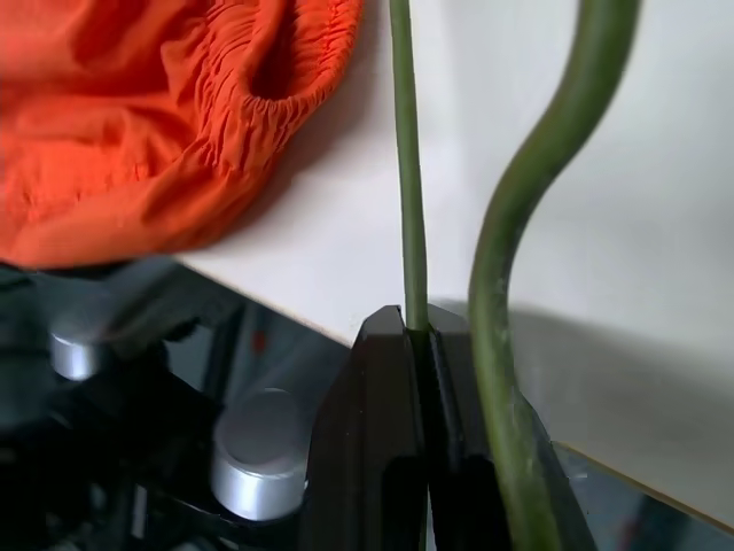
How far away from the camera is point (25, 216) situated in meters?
0.20

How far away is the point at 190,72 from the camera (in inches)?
6.37

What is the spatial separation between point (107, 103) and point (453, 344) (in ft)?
0.60

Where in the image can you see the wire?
(407, 172)

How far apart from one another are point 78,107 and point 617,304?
21.7 centimetres

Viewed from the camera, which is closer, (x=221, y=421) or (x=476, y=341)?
(x=476, y=341)

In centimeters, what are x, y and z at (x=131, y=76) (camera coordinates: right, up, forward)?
(-9.5, 8.1, 18.0)

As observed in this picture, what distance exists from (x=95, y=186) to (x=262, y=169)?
81 millimetres

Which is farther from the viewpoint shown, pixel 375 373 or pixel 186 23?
pixel 186 23

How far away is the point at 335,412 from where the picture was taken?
6.6 centimetres

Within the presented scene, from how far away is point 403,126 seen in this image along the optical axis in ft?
0.29

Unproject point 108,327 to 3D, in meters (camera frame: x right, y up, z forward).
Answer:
(-0.229, -0.047, 0.398)

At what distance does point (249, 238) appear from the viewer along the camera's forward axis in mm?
175

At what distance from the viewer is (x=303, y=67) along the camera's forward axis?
14.9 cm

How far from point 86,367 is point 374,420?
1.339 ft

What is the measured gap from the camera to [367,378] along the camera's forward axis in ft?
0.22

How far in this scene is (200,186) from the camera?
0.15 metres

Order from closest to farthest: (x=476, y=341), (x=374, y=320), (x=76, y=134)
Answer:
(x=476, y=341) < (x=374, y=320) < (x=76, y=134)
